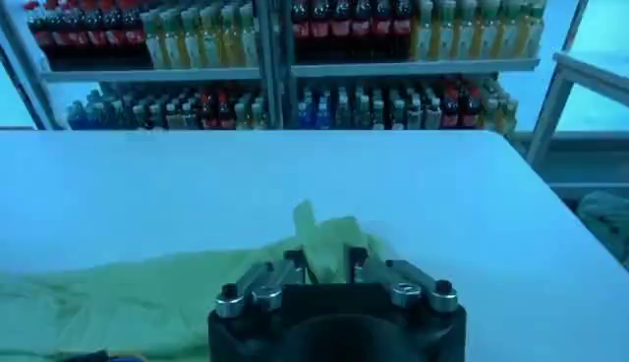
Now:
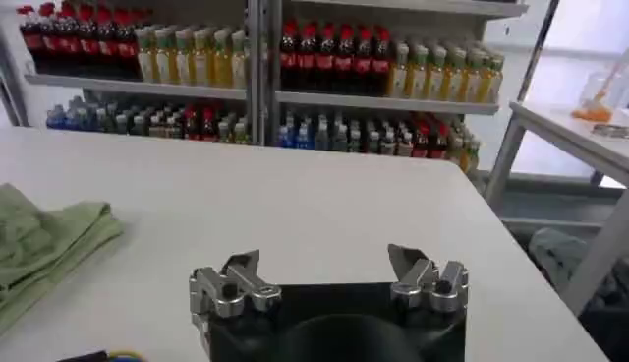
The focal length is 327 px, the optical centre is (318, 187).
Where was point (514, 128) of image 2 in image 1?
[559, 82]
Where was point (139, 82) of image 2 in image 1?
[150, 69]
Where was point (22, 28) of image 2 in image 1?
[30, 25]
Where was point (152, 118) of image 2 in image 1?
[168, 106]
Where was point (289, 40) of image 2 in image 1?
[300, 8]
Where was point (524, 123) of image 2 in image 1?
[571, 75]
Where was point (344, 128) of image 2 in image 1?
[366, 99]
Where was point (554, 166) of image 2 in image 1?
[606, 121]
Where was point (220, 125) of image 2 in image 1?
[236, 107]
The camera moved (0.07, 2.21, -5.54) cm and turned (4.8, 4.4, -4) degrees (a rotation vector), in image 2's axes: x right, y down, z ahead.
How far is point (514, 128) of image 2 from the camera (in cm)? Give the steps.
Same point in image 1: (559, 82)
Lens distortion: small
Corrected for the turn = (559, 82) rotated by (-4.8, -4.4, 4) degrees = (523, 131)
Parallax in x = 523 - 514 = 9 px, too small to triangulate
Estimated depth ≈ 114.5 cm
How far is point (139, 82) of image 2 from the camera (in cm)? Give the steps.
Same point in image 1: (150, 69)
Lens distortion: small
Corrected for the turn = (150, 69) rotated by (-4.8, -4.4, 4) degrees = (130, 83)
Parallax in x = 130 - 139 = -9 px, too small to triangulate
Estimated depth ≈ 127.4 cm
